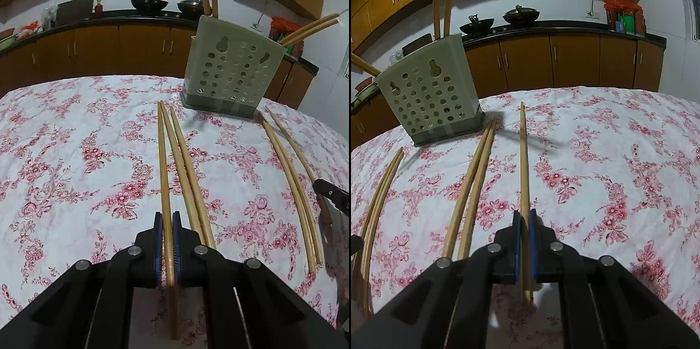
the pale plastic holder seen at (x=231, y=67) vs the single chopstick seen at (x=164, y=172) nearer camera: single chopstick
camera depth of the flowered tablecloth seen at (x=43, y=149) (inches): 6
sensor-to-point at (x=108, y=84) distance (inches): 10
the point at (x=170, y=51) vs the point at (x=68, y=150) nearer: point at (x=68, y=150)
estimated 3D distance, the single chopstick seen at (x=164, y=172) to the pale plastic holder seen at (x=231, y=67) (inches): 7
camera-to-point at (x=115, y=276) distance (inches): 2
greater camera distance (the point at (x=197, y=147), the point at (x=109, y=252)): point at (x=197, y=147)
